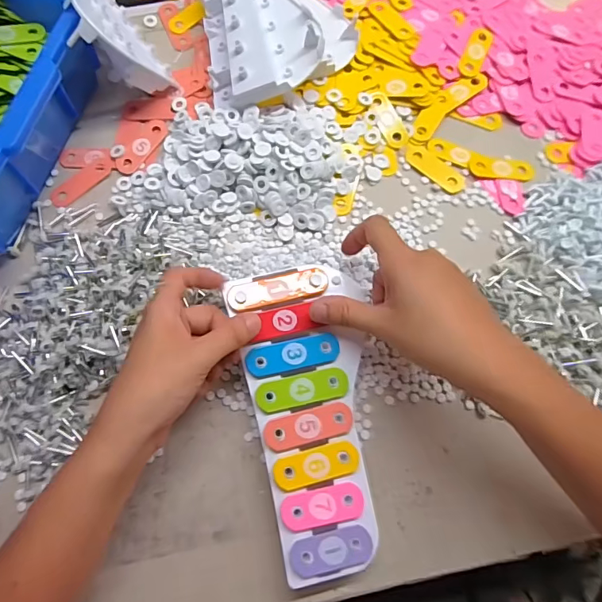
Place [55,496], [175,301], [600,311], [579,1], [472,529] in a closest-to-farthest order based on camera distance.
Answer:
[55,496] < [175,301] < [472,529] < [600,311] < [579,1]

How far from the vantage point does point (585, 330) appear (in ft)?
1.40

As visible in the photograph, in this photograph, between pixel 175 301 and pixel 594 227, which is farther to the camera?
pixel 594 227

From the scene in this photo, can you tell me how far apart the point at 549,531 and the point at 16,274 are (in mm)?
502

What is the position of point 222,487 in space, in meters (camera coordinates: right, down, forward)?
(-0.068, 0.150, 0.367)

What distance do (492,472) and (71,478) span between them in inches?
12.79

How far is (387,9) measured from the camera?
1.623 feet

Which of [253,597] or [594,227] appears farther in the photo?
[594,227]

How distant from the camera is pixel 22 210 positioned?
1.274ft

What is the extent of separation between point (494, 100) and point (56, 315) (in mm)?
488

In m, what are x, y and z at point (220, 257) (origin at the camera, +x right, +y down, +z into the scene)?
(-0.079, -0.042, 0.405)

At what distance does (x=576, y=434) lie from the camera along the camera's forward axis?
28.8 centimetres

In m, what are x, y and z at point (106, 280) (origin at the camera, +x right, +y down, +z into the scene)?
(-0.179, -0.019, 0.378)

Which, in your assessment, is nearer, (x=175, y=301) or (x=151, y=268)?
(x=175, y=301)

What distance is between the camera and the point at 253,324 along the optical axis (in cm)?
33.7

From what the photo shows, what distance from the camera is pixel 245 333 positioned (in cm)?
33.0

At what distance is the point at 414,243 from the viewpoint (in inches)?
17.51

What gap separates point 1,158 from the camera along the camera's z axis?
12.50 inches

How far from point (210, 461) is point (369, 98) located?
38.7cm

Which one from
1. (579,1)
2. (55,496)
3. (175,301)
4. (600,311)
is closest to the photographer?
(55,496)

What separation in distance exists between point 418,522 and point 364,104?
389 millimetres

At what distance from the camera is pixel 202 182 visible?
16.04 inches

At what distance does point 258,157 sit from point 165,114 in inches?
4.95
